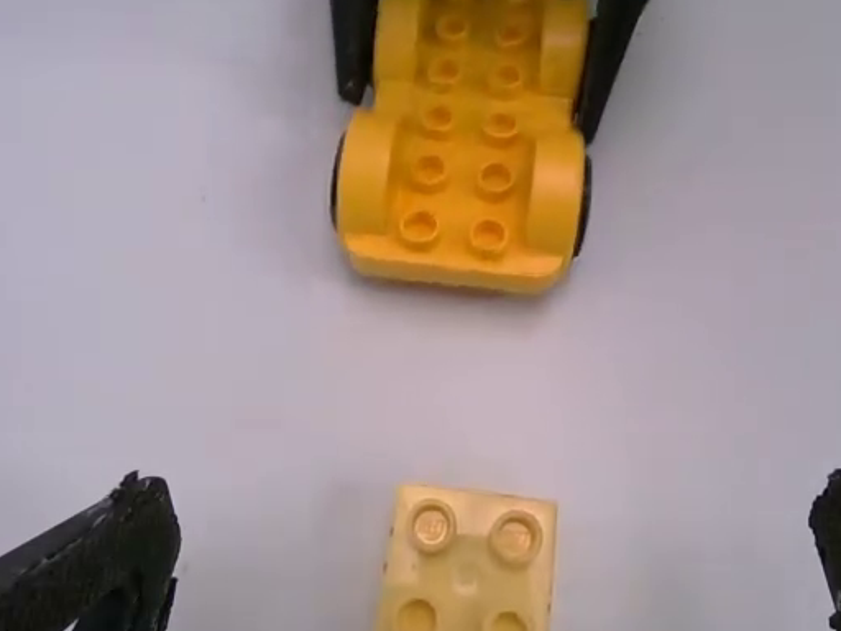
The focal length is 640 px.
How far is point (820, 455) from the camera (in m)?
0.15
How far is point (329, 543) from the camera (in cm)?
13.9
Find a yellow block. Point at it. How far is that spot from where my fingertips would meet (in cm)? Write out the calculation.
Where the fingertips would meet: at (485, 513), depth ≈ 9.5 cm
Yellow block: at (465, 602), depth ≈ 11.5 cm
Forward = object depth − fingertip depth = 11.5 − 9.5 = 2.0 cm
Right of the fingertips ≈ -0.3 cm
Down from the fingertips ≈ 2.4 cm
Total distance = √(forward² + right² + down²) = √(2.0² + (-0.3)² + 2.4²) = 3.1 cm
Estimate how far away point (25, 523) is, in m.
0.14
